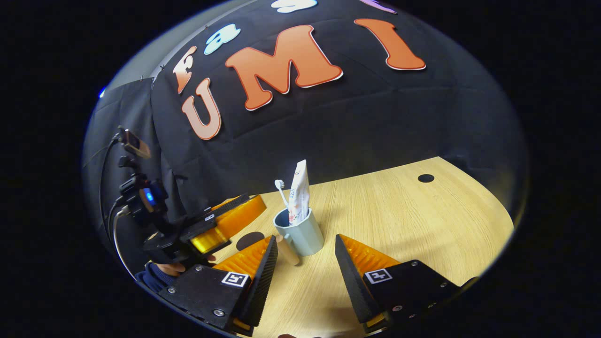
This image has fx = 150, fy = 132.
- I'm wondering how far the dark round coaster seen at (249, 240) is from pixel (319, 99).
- ~529 mm.
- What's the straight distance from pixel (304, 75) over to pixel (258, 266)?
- ~517 mm.
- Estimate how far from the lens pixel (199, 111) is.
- ~541 mm.
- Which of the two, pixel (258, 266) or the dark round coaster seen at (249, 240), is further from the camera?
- The dark round coaster seen at (249, 240).
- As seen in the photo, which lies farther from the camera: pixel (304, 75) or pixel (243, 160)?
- Pixel (243, 160).
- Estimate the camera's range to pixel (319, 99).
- ~421 mm.
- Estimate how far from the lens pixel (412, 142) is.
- ~408 mm.
